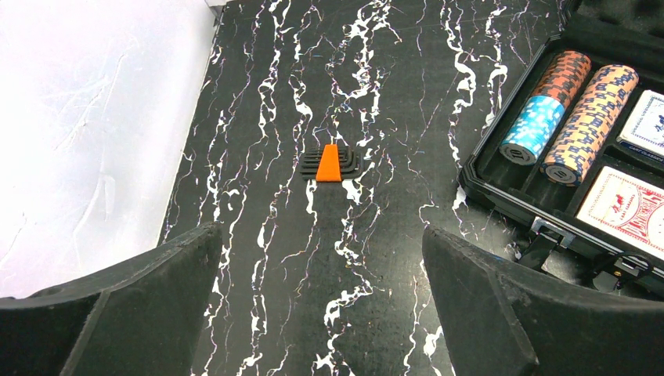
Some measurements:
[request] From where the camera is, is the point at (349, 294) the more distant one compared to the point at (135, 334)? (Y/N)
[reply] Y
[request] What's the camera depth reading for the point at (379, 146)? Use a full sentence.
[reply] Along the camera's viewing axis, the point at (379, 146) is 434 mm out.
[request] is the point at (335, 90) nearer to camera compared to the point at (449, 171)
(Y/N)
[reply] N
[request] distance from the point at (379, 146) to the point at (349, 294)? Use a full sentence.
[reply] A string stretched from the point at (379, 146) to the point at (349, 294) would measure 187 mm.
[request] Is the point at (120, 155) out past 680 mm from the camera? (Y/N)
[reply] N
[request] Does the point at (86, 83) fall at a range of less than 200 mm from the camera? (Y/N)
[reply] N
